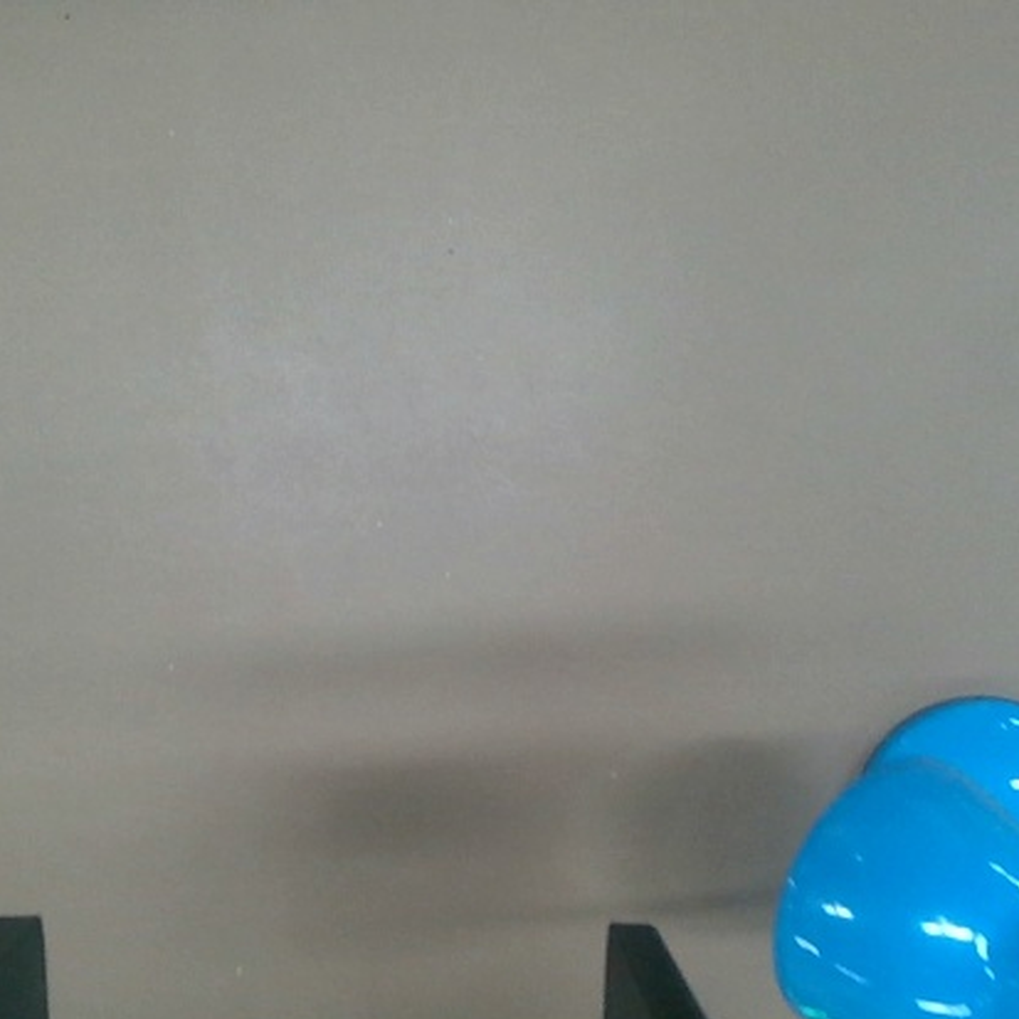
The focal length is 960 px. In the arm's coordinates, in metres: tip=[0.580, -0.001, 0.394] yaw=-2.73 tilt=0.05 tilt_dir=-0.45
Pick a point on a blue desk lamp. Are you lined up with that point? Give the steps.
Blue desk lamp: at (958, 904)
Going straight down, the gripper lands at: (394, 645)
Error right in the image ≈ 0.195 m
Error up in the image ≈ -0.058 m
Image right, in the arm's axes = (cos(yaw), sin(yaw)) = (cos(-2.73), sin(-2.73)) = (-0.916, -0.400)
Image up, in the arm's axes = (-sin(yaw), cos(yaw)) = (0.400, -0.916)
Move = error right · image right + error up · image up = 0.195 · (-0.916, -0.400) + (-0.058) · (0.400, -0.916) = (-0.202, -0.025) m
Target = tip + move = (0.580, -0.001) + (-0.202, -0.025) = (0.378, -0.026) m
Length of the move = √((-0.202)² + (-0.025)²) = 0.204 m
Lined up (within 0.02 m)? 0.204 ≥ 0.02, so no
